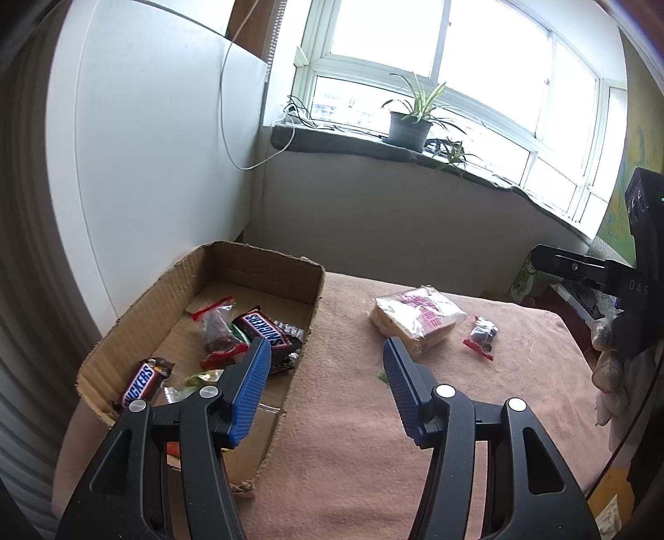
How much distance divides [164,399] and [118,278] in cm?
16.2

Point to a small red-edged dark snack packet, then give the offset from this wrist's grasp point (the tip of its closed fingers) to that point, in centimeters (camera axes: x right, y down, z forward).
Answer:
(481, 337), offset (22.5, 5.4, 18.4)

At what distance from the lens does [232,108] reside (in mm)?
442

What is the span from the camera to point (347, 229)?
82.3 cm

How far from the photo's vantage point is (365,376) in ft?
0.860

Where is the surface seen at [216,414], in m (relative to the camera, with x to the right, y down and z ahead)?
(-0.036, 0.045, 0.069)

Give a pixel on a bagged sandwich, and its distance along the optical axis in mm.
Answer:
(415,320), 297 mm

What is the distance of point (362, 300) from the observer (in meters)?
0.369

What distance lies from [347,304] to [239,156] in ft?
1.569

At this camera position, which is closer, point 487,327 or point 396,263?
point 487,327

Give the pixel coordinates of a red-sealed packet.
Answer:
(216,327)

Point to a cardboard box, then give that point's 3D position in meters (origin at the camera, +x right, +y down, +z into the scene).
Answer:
(265, 261), at (-0.079, -0.018, 0.323)

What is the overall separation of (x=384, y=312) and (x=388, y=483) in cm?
20.1

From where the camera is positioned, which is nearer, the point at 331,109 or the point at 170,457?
the point at 170,457

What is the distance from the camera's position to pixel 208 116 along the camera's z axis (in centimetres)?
36.1

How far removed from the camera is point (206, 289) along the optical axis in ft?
1.051

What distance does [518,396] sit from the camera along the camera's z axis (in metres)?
0.251

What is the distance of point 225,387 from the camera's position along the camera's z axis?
79 millimetres

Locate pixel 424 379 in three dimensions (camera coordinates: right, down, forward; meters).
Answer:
(0.035, 0.037, 0.081)

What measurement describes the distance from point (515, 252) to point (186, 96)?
3.770 feet

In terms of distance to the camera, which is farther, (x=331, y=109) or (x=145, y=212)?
(x=331, y=109)
